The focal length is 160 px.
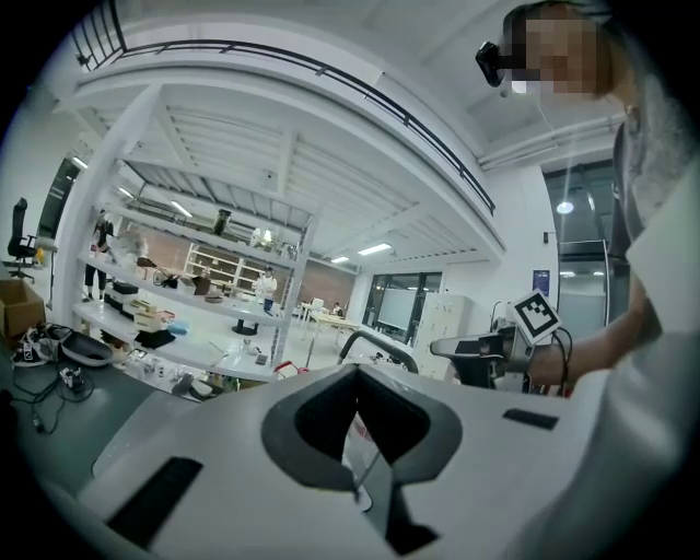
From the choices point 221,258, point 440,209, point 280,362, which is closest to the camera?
point 280,362

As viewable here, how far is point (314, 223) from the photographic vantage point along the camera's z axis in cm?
117.8

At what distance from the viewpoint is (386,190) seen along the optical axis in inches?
86.51

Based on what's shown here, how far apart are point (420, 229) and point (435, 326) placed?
1956 millimetres

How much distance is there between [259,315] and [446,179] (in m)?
2.38

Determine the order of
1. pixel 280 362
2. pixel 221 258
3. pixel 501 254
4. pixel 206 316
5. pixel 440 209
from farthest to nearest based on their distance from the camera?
1. pixel 221 258
2. pixel 206 316
3. pixel 501 254
4. pixel 440 209
5. pixel 280 362

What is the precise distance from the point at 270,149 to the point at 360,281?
4.75 m

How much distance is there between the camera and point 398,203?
242.0cm

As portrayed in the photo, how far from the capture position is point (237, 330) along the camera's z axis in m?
2.92

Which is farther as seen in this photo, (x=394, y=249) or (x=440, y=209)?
(x=394, y=249)

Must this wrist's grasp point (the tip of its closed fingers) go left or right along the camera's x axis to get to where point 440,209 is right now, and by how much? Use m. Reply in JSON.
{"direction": "right", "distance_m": 1.102}

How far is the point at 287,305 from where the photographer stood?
1101 mm

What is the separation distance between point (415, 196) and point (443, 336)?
2535 mm

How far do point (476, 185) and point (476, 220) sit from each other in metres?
1.19

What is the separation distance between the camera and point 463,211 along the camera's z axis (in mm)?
1852

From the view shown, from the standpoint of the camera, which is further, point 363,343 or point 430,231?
point 363,343

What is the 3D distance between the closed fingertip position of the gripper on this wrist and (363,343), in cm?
528.7

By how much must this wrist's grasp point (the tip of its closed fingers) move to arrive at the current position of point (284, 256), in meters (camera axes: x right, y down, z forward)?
(-0.480, -0.235, 0.987)

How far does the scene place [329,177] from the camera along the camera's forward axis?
7.162 feet

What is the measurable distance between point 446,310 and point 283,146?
3656 millimetres

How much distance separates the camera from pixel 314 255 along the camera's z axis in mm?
5546

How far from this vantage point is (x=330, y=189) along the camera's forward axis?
2458 mm

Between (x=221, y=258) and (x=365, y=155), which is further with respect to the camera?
(x=221, y=258)

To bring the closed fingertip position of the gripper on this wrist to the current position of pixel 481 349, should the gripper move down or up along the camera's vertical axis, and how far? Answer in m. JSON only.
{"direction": "down", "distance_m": 0.042}

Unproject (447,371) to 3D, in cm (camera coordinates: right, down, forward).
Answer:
(177.1, 165.9, 262.3)

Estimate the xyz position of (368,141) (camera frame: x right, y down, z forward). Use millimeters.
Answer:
(137, -1263, 1216)

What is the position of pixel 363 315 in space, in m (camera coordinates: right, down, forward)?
(0.374, 1.134, 5.576)
